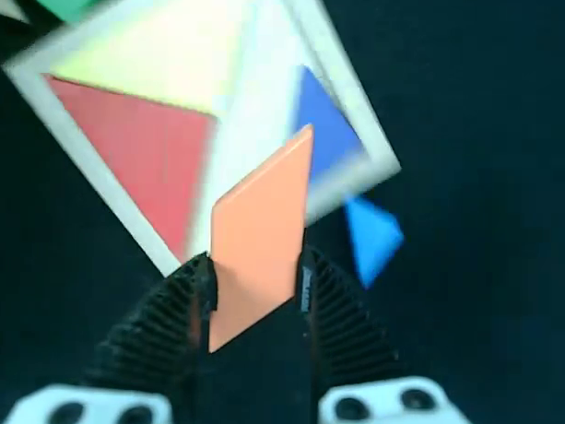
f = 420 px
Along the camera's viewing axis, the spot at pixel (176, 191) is 18.7cm out.
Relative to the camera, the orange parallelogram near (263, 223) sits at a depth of 13.0cm.
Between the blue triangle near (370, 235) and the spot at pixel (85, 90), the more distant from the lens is the blue triangle near (370, 235).
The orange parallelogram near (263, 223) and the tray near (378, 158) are 8.5cm apart.
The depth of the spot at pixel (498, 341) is 23.8cm.
